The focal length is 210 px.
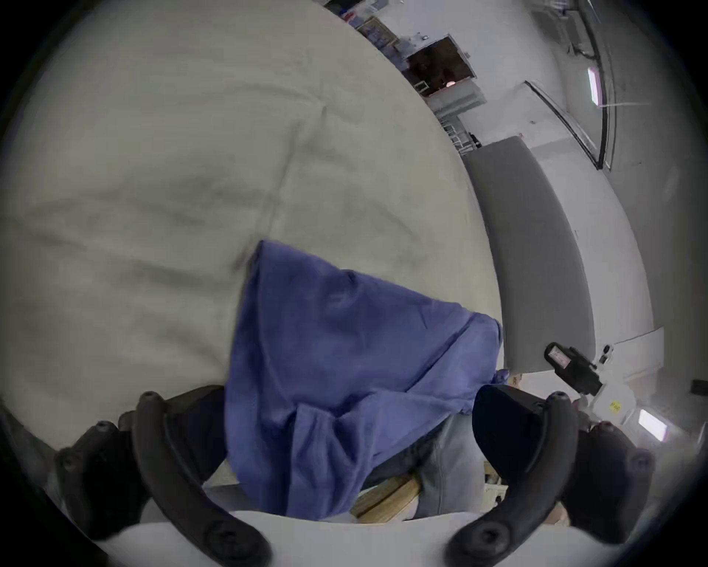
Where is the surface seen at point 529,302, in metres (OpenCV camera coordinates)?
(0.835, 0.089, 0.773)

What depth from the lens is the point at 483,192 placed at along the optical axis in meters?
1.068

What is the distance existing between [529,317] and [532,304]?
0.062 m

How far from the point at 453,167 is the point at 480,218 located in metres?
0.386

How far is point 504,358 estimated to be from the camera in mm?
796

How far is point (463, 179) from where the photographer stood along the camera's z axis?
860mm

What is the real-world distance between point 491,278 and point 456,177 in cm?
44.9

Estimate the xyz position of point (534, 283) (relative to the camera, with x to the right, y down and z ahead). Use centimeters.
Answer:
(87.1, -0.4, 77.2)

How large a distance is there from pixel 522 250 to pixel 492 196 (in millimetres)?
391

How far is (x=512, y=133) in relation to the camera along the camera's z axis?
4.811 metres

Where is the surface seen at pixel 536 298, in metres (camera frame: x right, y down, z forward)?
(0.864, 0.066, 0.751)

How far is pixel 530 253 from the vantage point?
811 millimetres

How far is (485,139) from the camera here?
5.552 metres

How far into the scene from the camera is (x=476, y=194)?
43.50 inches

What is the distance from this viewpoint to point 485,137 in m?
5.490

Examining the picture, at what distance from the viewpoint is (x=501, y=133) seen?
514.7 cm

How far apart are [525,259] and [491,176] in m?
0.596
